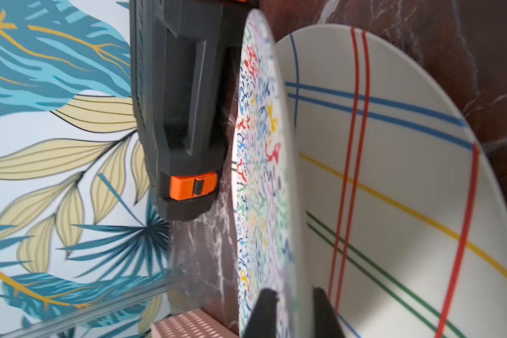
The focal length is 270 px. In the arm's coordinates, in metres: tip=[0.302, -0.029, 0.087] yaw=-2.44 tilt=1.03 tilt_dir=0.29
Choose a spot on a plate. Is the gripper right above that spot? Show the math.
Plate: pixel (423, 285)
Where the gripper would land: (413, 247)
Error right in the picture ≈ 0.006 m
Error up in the picture ≈ -0.017 m
Picture right, in the arm's axes = (cos(yaw), sin(yaw)) = (cos(-2.44), sin(-2.44)) = (-0.764, -0.645)
Picture up, in the arm's axes = (-sin(yaw), cos(yaw)) = (0.645, -0.764)
Move = error right · picture right + error up · picture up = 0.006 · (-0.764, -0.645) + (-0.017) · (0.645, -0.764) = (-0.016, 0.009) m
Target = tip + move = (0.302, -0.029) + (-0.016, 0.009) = (0.286, -0.020) m
Distance to move = √((-0.016)² + 0.009²) = 0.018 m
Lined up (within 0.02 m)? 0.018 < 0.02, so yes
